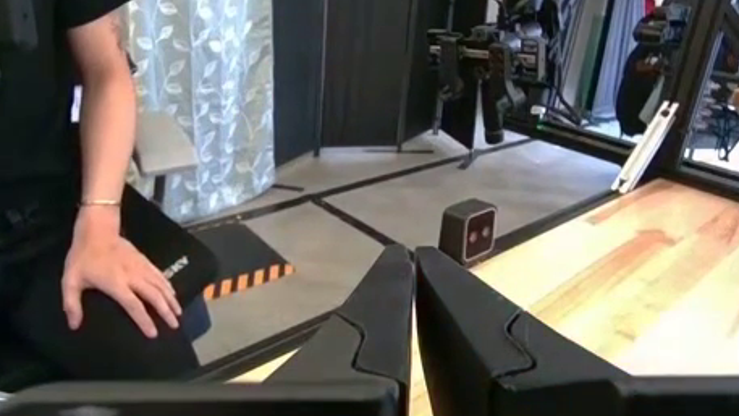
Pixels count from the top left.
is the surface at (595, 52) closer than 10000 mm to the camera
yes

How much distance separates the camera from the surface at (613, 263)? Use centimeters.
roughly 50.7 cm

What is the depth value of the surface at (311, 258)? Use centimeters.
roughly 212.8 cm

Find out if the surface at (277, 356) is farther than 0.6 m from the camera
no

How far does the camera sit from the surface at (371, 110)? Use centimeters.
roughly 342.5 cm

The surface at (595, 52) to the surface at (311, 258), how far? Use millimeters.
roughly 3795 mm

